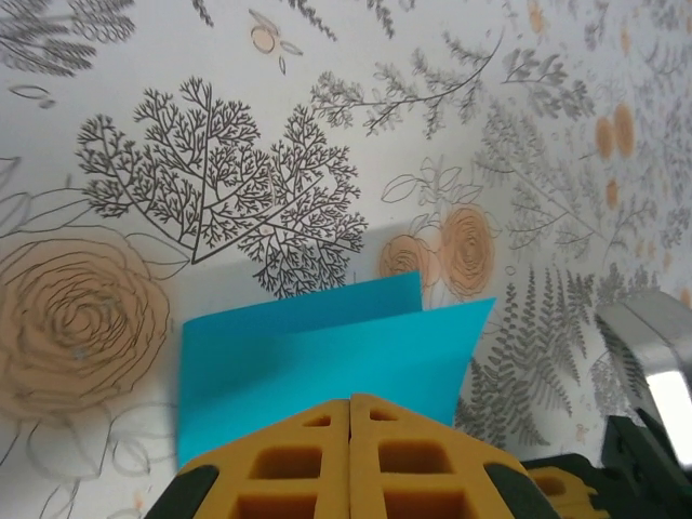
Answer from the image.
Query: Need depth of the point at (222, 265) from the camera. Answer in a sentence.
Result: It's about 11.5 cm away.
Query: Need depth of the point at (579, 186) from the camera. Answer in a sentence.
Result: It's about 25.9 cm away.
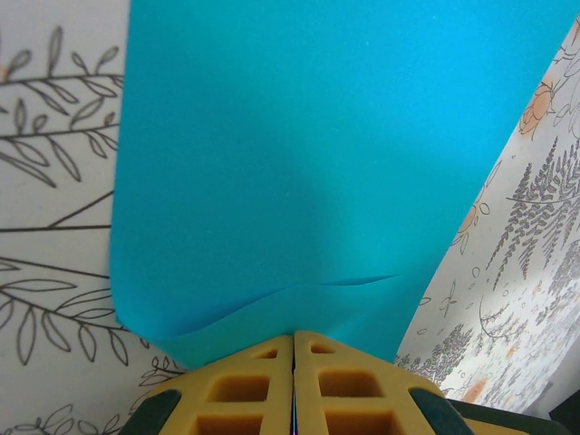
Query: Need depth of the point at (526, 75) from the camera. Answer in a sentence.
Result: It's about 10.9 cm away.
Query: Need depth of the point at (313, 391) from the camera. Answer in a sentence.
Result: It's about 6.3 cm away.
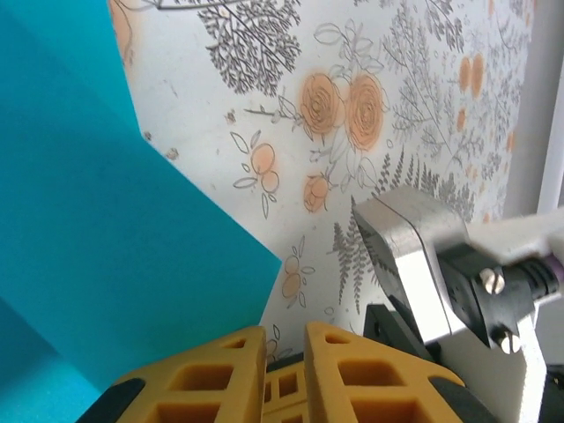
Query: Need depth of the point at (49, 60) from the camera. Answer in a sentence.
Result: It's about 7.4 cm away.
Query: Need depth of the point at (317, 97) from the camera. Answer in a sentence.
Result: It's about 15.3 cm away.
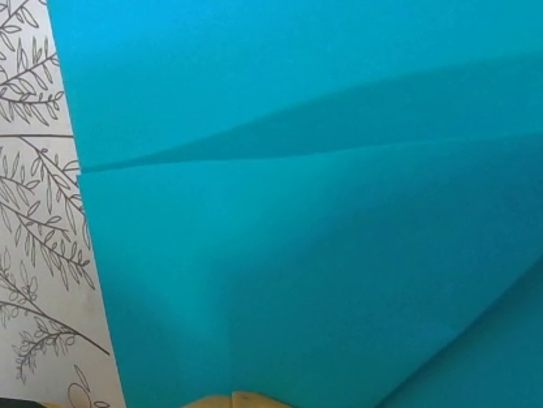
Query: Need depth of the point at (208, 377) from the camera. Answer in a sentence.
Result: It's about 9.0 cm away.
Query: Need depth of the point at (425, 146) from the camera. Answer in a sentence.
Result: It's about 6.3 cm away.
